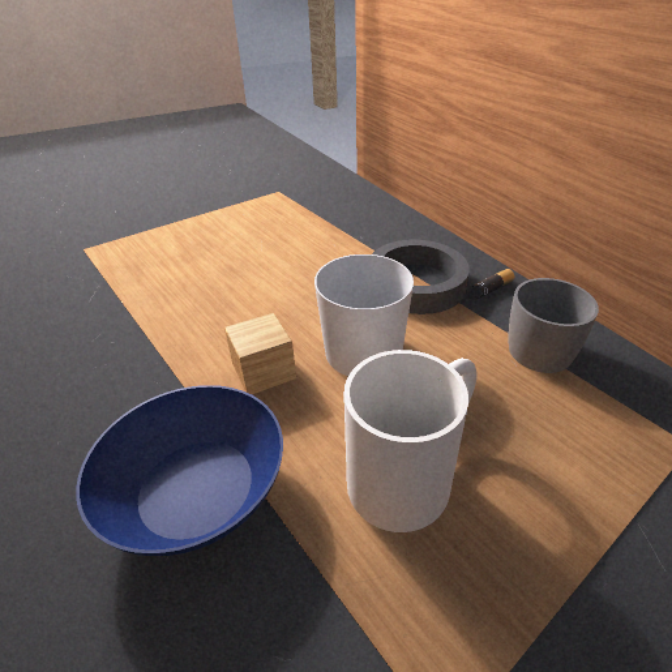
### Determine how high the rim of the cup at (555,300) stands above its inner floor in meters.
0.051

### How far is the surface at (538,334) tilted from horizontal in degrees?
88

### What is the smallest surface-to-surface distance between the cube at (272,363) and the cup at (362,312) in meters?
0.028

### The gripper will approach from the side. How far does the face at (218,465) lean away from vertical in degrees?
90

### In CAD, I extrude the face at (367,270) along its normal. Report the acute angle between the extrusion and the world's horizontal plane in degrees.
4

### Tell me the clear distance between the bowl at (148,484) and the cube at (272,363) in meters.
0.027

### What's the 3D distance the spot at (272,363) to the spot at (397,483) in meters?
0.151

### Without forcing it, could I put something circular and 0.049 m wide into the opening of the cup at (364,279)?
yep

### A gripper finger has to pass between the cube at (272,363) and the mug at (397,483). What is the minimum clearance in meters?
0.088

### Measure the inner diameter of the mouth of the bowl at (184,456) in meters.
0.111

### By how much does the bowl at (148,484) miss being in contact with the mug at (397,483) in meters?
0.037

